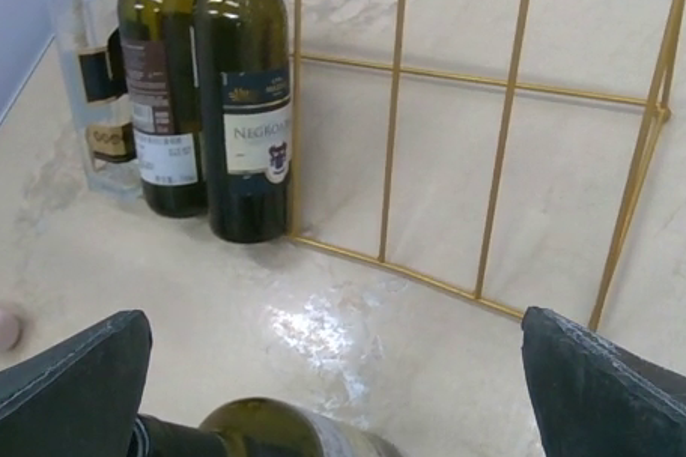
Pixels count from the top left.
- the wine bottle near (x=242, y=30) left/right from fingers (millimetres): left by 66
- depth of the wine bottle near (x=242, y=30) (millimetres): 475
